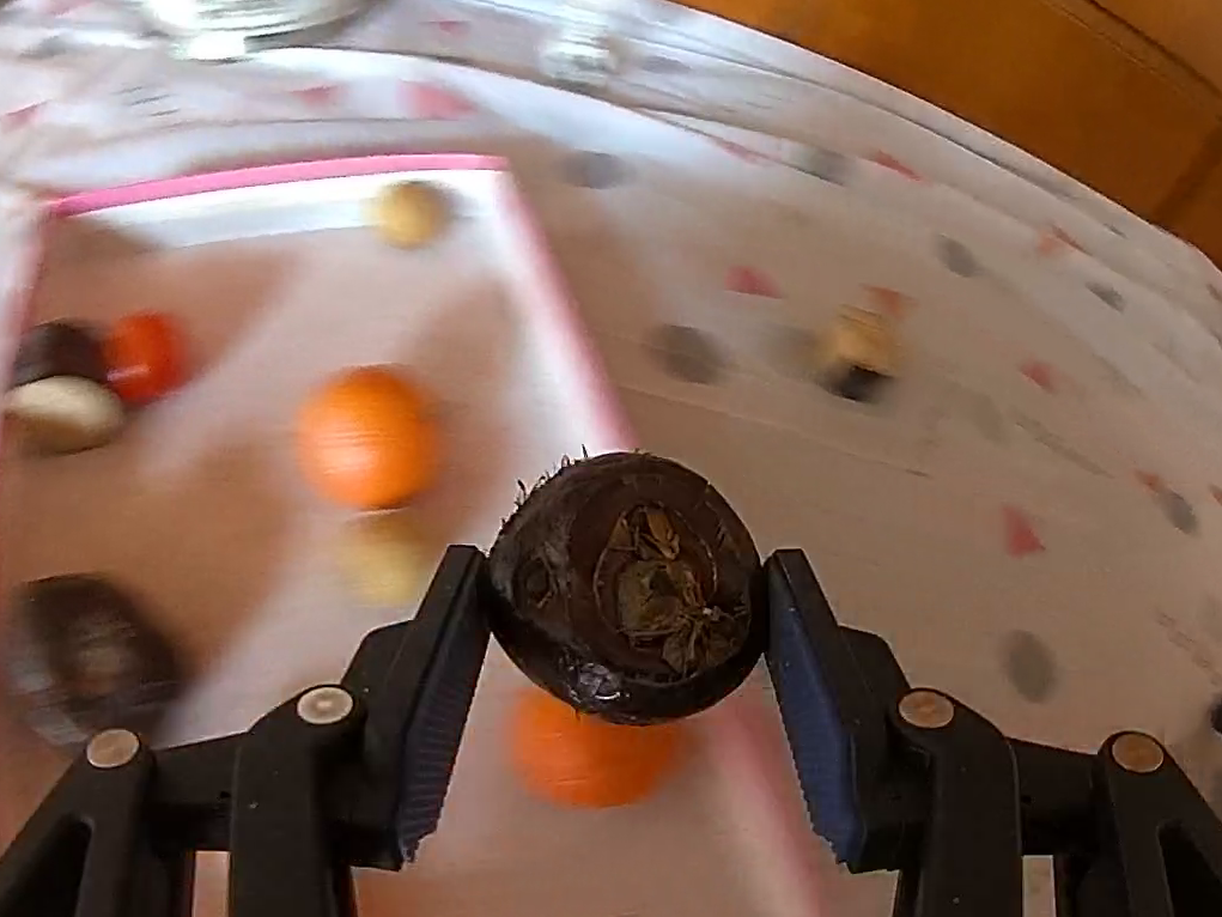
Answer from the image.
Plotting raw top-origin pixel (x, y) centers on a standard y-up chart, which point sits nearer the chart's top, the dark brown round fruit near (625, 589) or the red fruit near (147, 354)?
the dark brown round fruit

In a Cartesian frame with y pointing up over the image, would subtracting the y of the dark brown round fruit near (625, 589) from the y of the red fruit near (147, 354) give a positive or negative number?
positive

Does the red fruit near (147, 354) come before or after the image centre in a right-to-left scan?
after

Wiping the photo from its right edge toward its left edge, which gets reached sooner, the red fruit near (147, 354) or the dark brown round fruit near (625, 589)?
the dark brown round fruit

